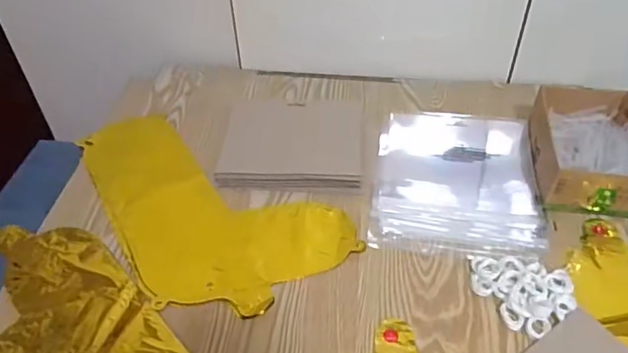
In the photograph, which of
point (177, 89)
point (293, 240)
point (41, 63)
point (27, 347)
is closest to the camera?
point (27, 347)

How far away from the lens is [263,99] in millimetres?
834

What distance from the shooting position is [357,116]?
2.606ft

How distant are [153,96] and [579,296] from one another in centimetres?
68.4

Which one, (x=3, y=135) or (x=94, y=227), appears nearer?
(x=94, y=227)

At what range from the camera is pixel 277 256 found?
607mm

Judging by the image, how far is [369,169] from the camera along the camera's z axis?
70.6 cm

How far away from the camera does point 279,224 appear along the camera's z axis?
0.64 metres

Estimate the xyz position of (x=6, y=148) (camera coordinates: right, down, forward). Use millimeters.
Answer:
(-627, -58, 1062)

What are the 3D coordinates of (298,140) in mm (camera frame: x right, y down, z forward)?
(-22, -52, 752)

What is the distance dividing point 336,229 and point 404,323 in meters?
0.14

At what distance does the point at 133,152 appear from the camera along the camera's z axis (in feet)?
2.46

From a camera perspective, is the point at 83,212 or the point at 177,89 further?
the point at 177,89

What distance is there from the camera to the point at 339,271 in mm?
595

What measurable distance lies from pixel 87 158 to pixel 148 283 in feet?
0.86

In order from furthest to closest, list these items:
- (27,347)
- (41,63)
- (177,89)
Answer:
(41,63) → (177,89) → (27,347)

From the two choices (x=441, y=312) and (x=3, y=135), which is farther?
(x=3, y=135)

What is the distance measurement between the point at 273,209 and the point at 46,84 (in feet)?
2.23

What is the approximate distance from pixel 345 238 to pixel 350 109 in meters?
0.26

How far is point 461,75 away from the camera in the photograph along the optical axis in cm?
89.3

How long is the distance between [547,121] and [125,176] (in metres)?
0.57

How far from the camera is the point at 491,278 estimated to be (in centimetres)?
57.6

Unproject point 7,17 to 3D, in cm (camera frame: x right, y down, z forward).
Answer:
(-58.4, -30.2, 99.1)
